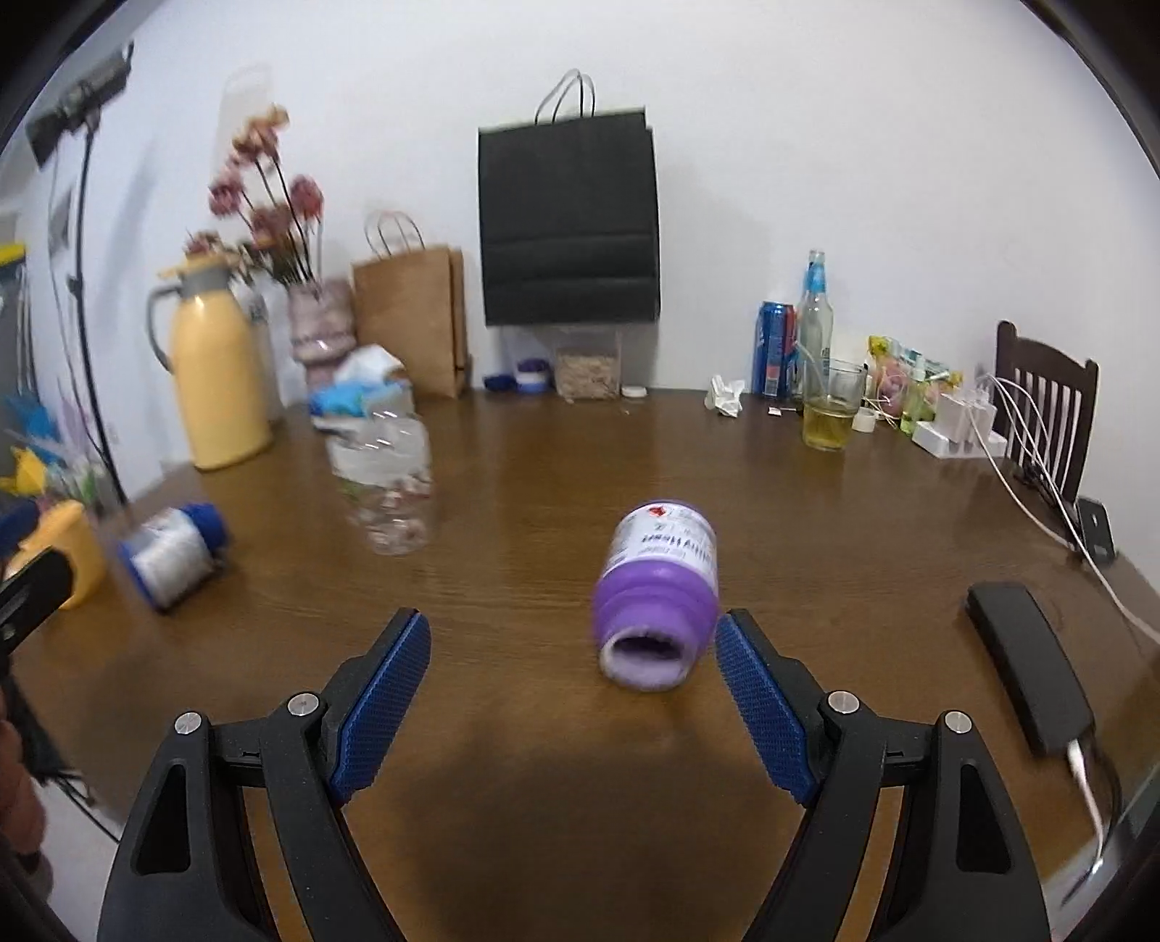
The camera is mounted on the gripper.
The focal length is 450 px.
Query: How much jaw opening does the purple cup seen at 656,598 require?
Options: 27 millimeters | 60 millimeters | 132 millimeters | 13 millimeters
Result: 60 millimeters
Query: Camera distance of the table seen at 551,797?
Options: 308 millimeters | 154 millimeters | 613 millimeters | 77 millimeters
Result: 154 millimeters
